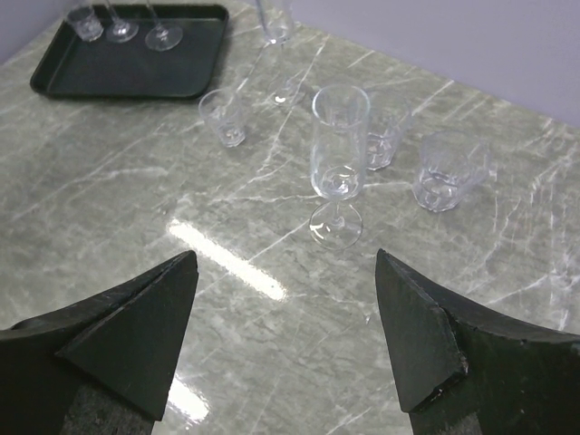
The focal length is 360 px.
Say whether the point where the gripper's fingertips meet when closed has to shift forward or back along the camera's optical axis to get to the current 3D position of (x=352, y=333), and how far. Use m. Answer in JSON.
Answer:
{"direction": "forward", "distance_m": 0.294}

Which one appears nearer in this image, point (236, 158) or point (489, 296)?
point (489, 296)

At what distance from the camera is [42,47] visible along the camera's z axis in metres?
0.721

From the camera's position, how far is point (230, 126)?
1.948 ft

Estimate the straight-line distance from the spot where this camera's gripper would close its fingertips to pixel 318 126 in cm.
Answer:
17.8

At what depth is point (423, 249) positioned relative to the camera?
481 mm

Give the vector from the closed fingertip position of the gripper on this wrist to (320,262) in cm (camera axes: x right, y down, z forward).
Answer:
(3.7, 4.5, 33.6)

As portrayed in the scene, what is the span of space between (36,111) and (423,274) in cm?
72.0

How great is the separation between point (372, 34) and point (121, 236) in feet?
1.749

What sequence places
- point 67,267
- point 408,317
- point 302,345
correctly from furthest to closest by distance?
point 67,267 > point 302,345 > point 408,317

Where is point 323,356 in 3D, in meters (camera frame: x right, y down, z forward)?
(0.033, 0.172, 0.435)

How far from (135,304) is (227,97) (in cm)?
58.2

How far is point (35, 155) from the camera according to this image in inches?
23.72

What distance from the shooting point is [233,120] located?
59.8cm

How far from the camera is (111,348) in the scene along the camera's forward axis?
0.082 metres

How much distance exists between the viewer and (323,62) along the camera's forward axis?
0.639 metres

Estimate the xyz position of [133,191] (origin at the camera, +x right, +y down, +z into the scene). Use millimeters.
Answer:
(-255, -37, 556)

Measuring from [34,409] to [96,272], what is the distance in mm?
505

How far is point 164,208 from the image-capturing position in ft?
1.768

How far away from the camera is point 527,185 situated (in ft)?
1.668

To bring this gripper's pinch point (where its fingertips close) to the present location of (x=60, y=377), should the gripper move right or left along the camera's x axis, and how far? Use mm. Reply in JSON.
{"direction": "left", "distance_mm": 38}

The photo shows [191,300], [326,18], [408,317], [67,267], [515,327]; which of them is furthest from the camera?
[326,18]

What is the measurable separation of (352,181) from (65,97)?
0.586 metres

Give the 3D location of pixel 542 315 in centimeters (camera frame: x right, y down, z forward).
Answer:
(30.2, 12.3, 43.4)

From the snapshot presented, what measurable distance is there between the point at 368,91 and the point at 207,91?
0.280 meters

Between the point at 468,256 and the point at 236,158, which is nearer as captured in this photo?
the point at 468,256

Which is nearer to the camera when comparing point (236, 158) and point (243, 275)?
point (243, 275)
